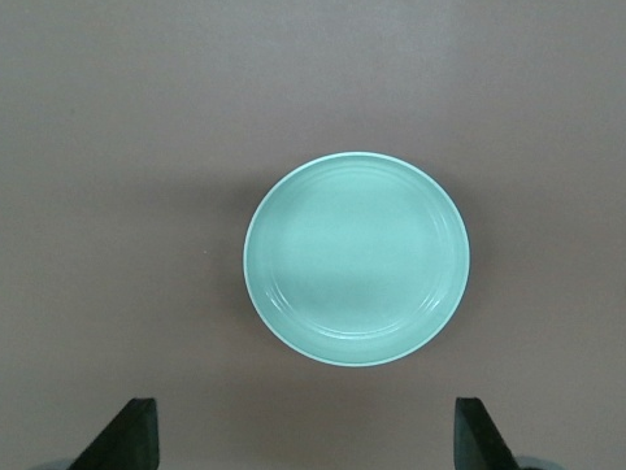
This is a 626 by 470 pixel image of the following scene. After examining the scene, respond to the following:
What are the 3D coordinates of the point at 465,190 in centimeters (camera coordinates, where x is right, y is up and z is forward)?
(13.8, 4.1, 44.7)

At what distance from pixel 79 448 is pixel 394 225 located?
0.392 m

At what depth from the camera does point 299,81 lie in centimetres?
42.7

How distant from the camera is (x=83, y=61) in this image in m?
0.430

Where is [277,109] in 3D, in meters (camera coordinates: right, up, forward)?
(-0.031, 0.109, 0.434)

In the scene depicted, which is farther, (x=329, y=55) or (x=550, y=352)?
(x=550, y=352)

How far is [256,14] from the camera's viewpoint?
41.5cm

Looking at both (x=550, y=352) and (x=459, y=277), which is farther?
(x=550, y=352)

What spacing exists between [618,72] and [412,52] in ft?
0.593

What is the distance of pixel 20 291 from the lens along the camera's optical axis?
48.6 centimetres

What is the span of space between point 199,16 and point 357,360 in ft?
1.087

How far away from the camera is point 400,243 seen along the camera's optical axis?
457 millimetres

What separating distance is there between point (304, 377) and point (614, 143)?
36.1cm

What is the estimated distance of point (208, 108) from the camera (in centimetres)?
43.6

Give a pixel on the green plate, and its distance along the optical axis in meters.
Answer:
[356, 259], 0.463 meters

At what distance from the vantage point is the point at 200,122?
0.440 metres

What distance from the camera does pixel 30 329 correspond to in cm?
49.6

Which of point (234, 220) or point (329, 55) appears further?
point (234, 220)
